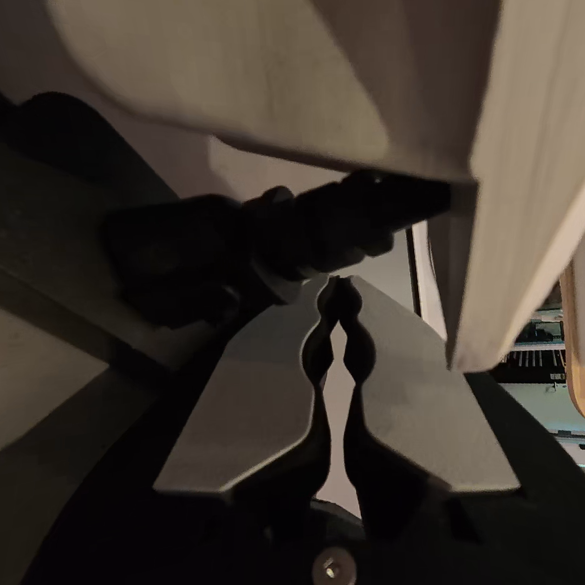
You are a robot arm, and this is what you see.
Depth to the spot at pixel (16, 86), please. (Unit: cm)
9.8 centimeters
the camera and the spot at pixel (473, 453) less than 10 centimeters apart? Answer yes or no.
yes
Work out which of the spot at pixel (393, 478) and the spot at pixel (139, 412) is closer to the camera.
the spot at pixel (393, 478)
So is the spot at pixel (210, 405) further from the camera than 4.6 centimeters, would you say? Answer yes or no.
yes
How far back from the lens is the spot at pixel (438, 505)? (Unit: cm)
5.8 centimeters
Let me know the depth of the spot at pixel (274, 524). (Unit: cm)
7.2 centimeters
